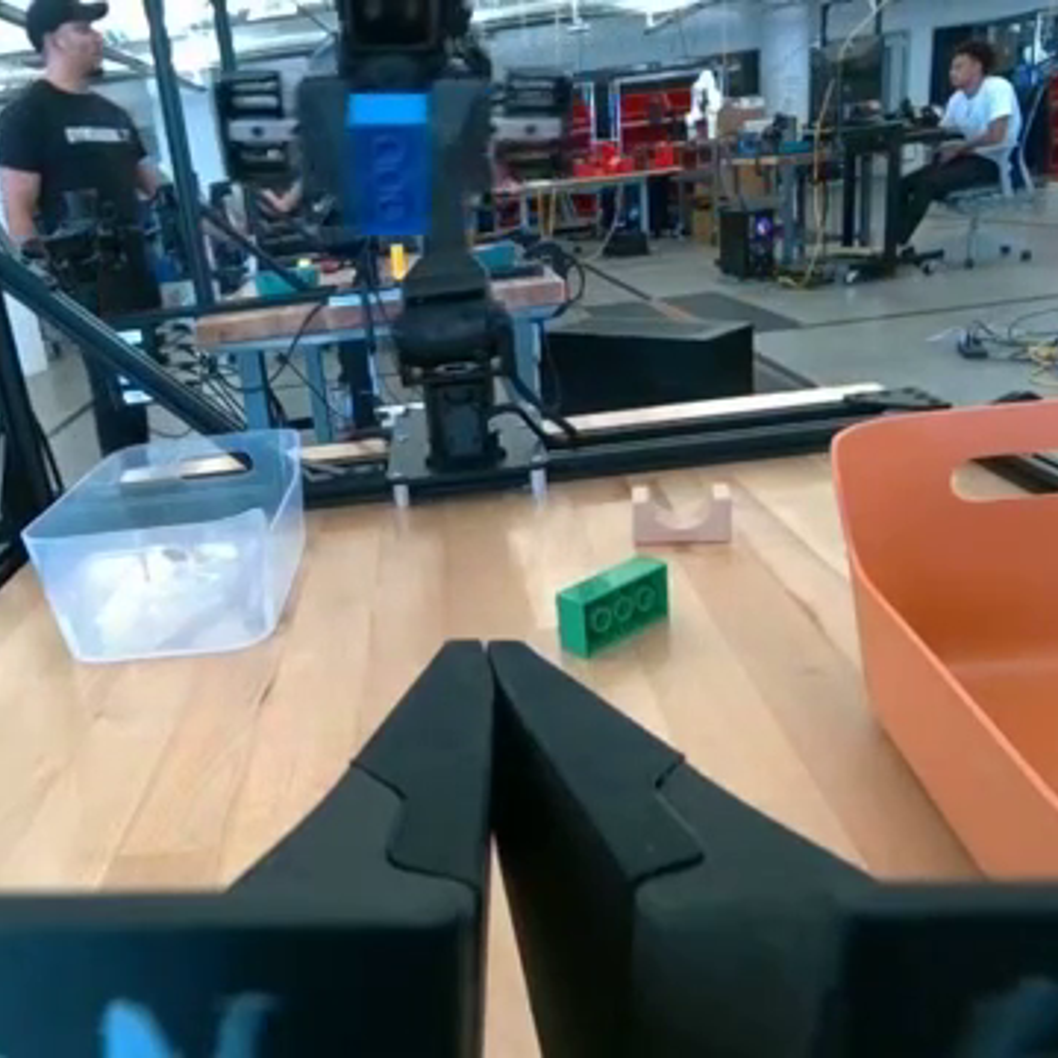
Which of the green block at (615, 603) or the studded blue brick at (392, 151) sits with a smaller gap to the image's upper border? the studded blue brick
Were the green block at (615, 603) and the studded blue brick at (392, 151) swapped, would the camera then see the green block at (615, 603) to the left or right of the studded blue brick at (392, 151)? left
